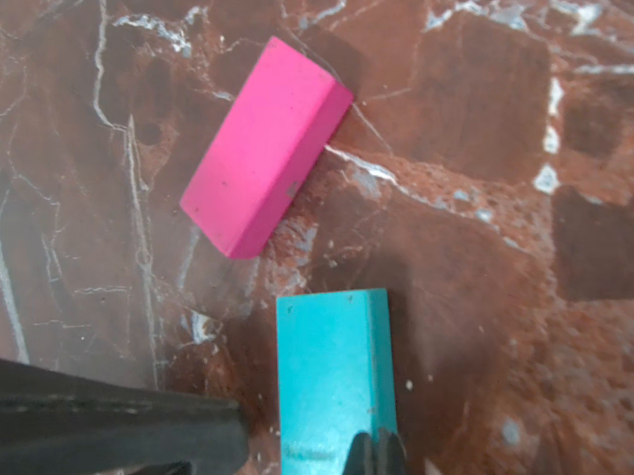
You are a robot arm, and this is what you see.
the magenta rectangular block located at column 263, row 147 grasp width - 3.2 centimetres
the magenta rectangular block located at column 263, row 147–the teal rectangular building block located at column 333, row 354 distance - 6.0 centimetres
longest extent of the magenta rectangular block located at column 263, row 147 - 6.0 centimetres
